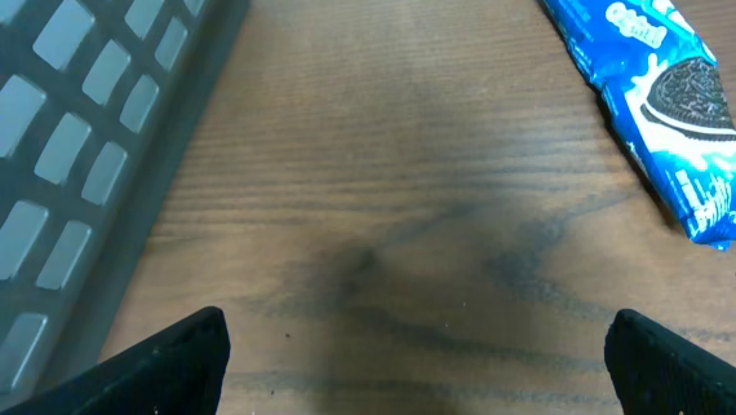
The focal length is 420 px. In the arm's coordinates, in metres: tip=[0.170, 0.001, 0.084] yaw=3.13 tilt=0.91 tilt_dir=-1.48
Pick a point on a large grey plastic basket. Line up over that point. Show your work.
Large grey plastic basket: pixel (119, 18)
Spot straight below the gripper: (438, 355)
Gap right in the image ≈ -0.122 m
Gap up in the image ≈ 0.122 m
Image right, in the arm's axes = (cos(yaw), sin(yaw)) = (cos(3.13), sin(3.13)) = (-1.000, 0.012)
Image up, in the arm's axes = (-sin(yaw), cos(yaw)) = (-0.012, -1.000)
Move = gap right · image right + gap up · image up = -0.122 · (-1.000, 0.012) + 0.122 · (-0.012, -1.000) = (0.121, -0.123) m
Goal = tip + move = (0.170, 0.001) + (0.121, -0.123) = (0.291, -0.122) m
Distance to move = √(0.121² + (-0.123)²) = 0.173 m
Lined up before the move (within 0.02 m)? 0.173 ≥ 0.02, so no
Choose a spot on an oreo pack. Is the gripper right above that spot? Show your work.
Oreo pack: pixel (644, 58)
Spot straight below the gripper: (438, 355)
Gap right in the image ≈ 0.101 m
Gap up in the image ≈ 0.127 m
Image right, in the arm's axes = (cos(yaw), sin(yaw)) = (cos(3.13), sin(3.13)) = (-1.000, 0.012)
Image up, in the arm's axes = (-sin(yaw), cos(yaw)) = (-0.012, -1.000)
Move = gap right · image right + gap up · image up = 0.101 · (-1.000, 0.012) + 0.127 · (-0.012, -1.000) = (-0.103, -0.126) m
Goal = tip + move = (0.170, 0.001) + (-0.103, -0.126) = (0.067, -0.125) m
Distance to move = √((-0.103)² + (-0.126)²) = 0.163 m
Lined up (within 0.02 m)? 0.163 ≥ 0.02, so no
